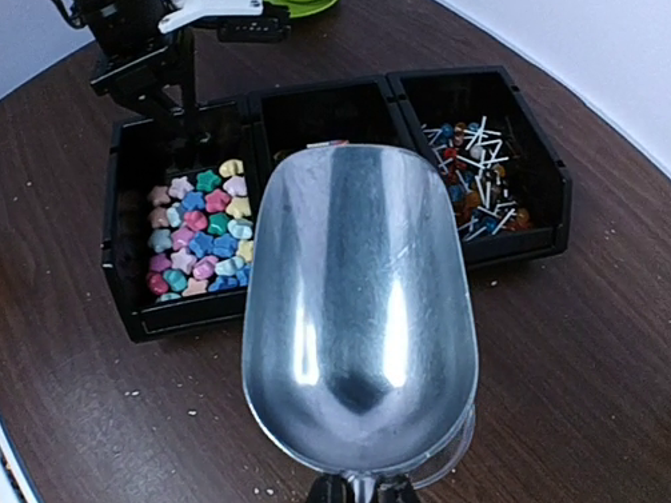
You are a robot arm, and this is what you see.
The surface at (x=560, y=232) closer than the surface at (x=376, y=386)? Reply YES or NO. NO.
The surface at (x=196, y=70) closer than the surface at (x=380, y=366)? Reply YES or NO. NO.
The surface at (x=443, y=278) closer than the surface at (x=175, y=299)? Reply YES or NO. YES.
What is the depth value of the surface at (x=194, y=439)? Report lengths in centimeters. 30.8
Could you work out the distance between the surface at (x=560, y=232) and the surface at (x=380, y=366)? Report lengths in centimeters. 29.4
